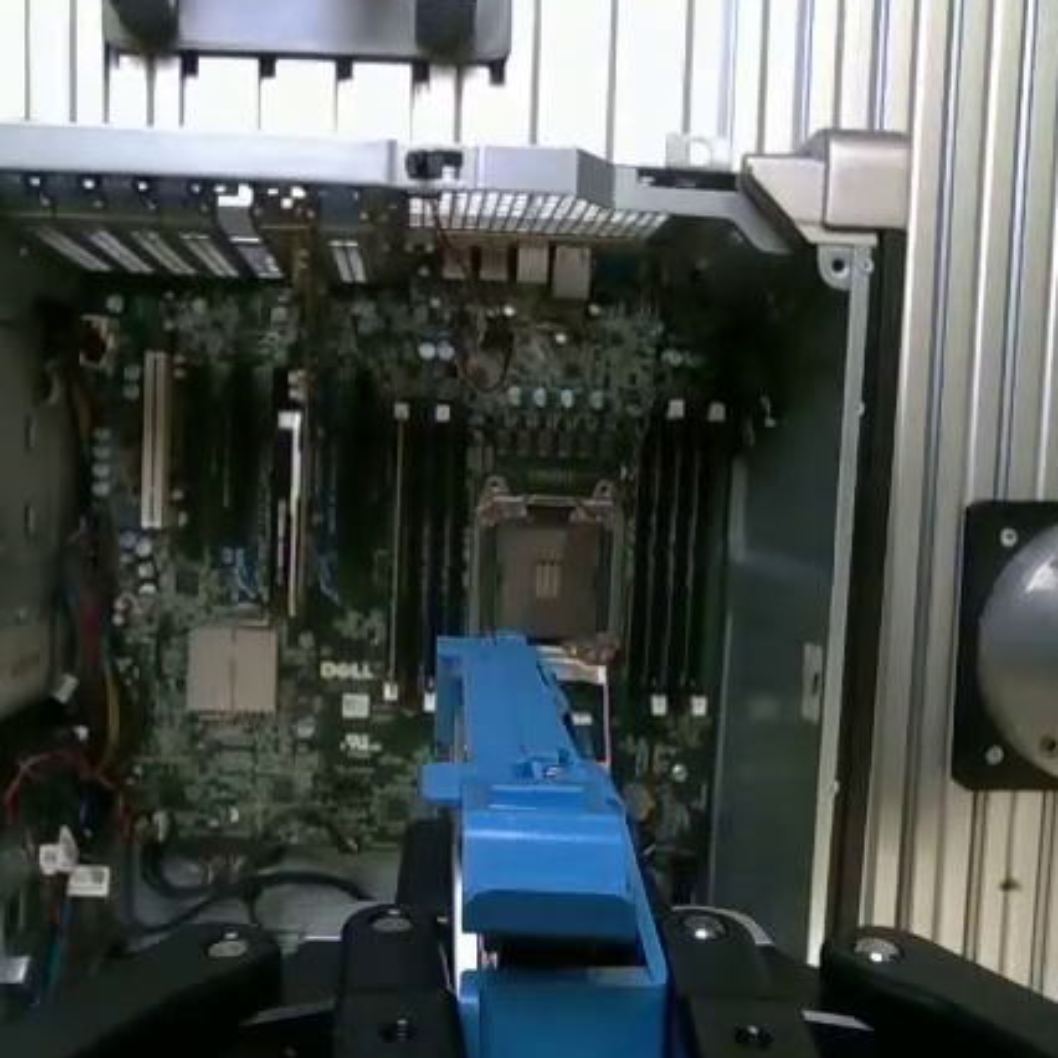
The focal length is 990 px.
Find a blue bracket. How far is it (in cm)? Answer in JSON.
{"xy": [567, 1041], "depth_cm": 10.5}
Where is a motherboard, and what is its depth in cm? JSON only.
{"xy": [346, 478], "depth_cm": 49.9}
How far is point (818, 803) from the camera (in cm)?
36.8
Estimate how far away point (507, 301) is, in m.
0.49
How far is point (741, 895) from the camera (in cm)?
47.4
